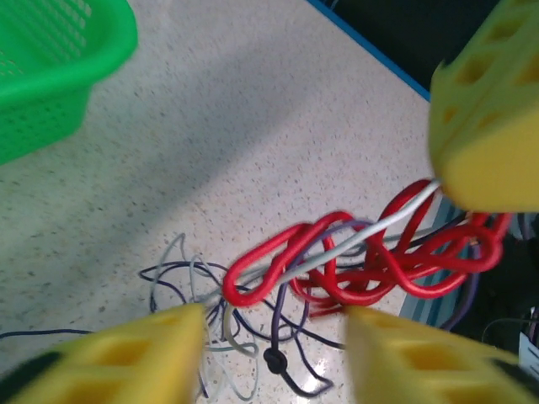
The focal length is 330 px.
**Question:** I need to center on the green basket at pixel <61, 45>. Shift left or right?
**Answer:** Going by the photo, left.

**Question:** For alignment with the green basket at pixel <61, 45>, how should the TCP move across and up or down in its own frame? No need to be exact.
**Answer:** It's 17 cm to the left and 7 cm up.

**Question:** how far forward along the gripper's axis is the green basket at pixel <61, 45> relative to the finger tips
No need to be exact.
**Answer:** I'd say 21 cm.

